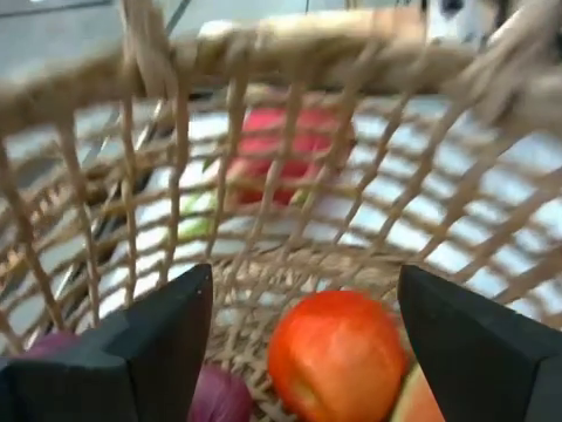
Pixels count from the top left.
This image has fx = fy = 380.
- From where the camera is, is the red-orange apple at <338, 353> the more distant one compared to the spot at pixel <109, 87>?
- yes
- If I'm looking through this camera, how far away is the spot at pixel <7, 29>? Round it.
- Along the camera's viewing axis, the spot at pixel <7, 29> is 275 cm out.
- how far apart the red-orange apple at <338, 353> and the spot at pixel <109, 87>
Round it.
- Measured in 3D, the distance from the red-orange apple at <338, 353> to the spot at pixel <109, 87> is 16 cm.
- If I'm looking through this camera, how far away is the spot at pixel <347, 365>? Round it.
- The spot at pixel <347, 365> appears at a camera distance of 19 cm.
